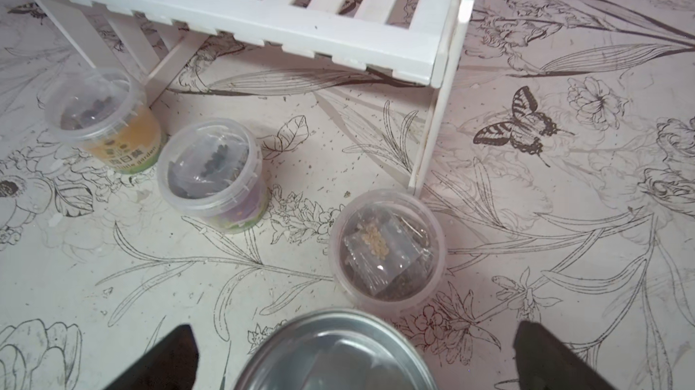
What distance lies between the dark cup near (211,174) and the tips of the gripper? Reply in plain English.
Right now, the dark cup near (211,174) is 0.173 metres from the gripper tips.
If the end effector travels 0.38 metres straight along where it's pointed, does it stop short of the yellow cup near (105,123)? True or false?
False
Fingertips to the green-banded can near (333,386): how far? Reply in plain English.
From the fingertips, the distance to the green-banded can near (333,386) comes to 0.031 metres.
How far do I need to slide sideways to line up with the yellow cup near (105,123)? Reply in plain English.
The side offset from the fingertips to the yellow cup near (105,123) works out to 0.191 metres left.
